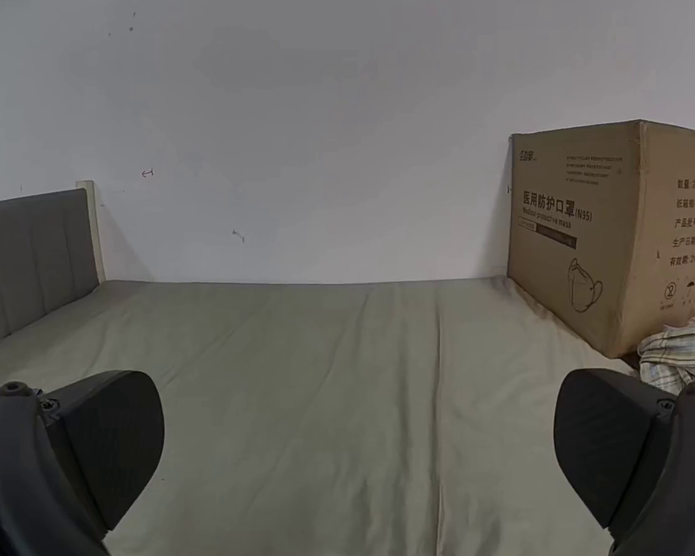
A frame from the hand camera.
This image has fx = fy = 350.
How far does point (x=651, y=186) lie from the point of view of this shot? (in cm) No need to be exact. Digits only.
49
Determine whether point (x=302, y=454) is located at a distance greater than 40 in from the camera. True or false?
false
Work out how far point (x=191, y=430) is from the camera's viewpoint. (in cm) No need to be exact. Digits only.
50
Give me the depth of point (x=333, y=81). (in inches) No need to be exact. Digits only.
38
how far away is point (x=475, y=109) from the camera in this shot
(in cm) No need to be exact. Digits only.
100
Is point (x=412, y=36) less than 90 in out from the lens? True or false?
true
